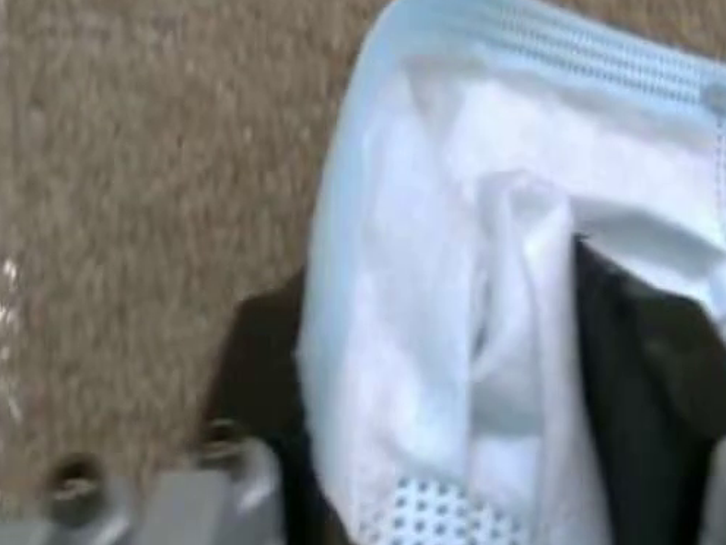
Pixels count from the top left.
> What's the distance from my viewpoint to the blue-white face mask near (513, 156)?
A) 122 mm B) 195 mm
A) 122 mm
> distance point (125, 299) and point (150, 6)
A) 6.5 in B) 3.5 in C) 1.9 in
C) 1.9 in
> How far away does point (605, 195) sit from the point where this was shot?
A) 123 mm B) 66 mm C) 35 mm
A) 123 mm
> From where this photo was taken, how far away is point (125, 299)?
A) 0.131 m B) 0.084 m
A) 0.131 m
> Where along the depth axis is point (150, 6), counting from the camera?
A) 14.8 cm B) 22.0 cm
A) 14.8 cm
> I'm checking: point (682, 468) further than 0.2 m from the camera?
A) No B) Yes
A) No
